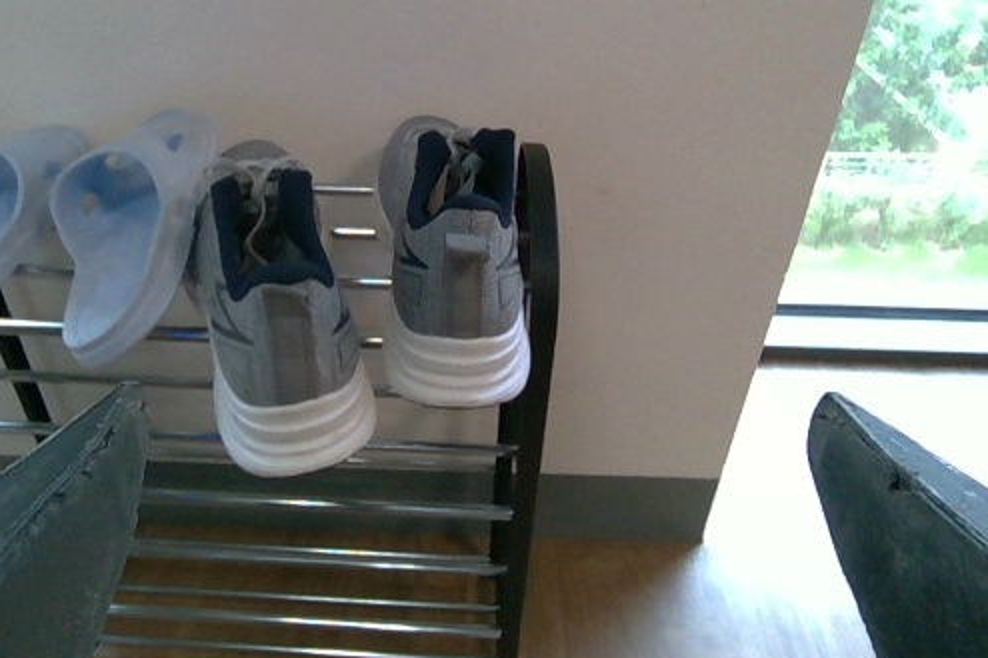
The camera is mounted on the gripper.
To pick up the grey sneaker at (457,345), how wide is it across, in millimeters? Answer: 70 mm
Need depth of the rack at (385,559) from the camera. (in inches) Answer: 30.2 in
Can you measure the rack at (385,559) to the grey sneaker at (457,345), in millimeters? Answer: 429 mm
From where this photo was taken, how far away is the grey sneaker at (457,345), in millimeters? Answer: 426 mm
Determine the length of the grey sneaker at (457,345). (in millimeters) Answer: 163 mm
